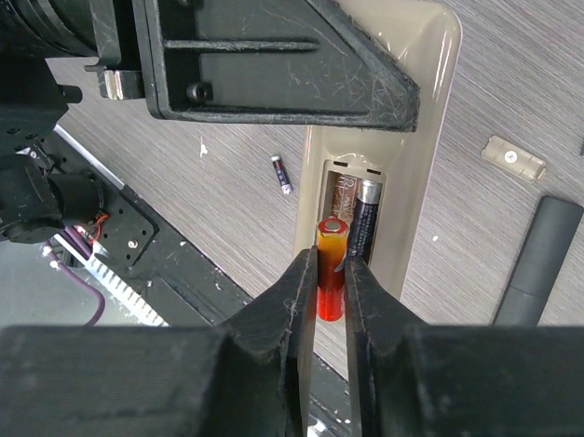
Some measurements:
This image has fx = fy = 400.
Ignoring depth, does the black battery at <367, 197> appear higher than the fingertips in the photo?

Yes.

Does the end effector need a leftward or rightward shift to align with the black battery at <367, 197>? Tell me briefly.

To reach the black battery at <367, 197>, the hand has to go right.

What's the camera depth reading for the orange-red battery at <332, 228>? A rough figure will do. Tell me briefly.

The distance between the lens and the orange-red battery at <332, 228> is 5in.

